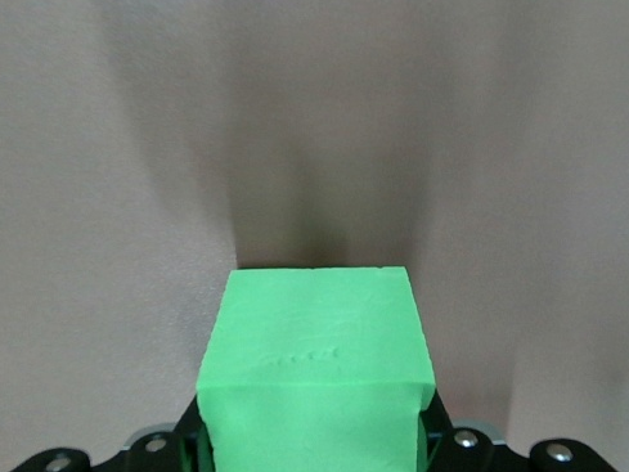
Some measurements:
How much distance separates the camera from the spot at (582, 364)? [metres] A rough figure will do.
approximately 0.22 m
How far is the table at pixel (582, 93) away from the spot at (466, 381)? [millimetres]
approximately 128 mm
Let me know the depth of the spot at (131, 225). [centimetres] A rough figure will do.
approximately 17 cm
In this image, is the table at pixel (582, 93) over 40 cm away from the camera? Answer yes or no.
no
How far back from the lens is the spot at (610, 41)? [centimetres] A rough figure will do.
approximately 16 cm
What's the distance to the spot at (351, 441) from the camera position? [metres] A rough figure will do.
approximately 0.13 m
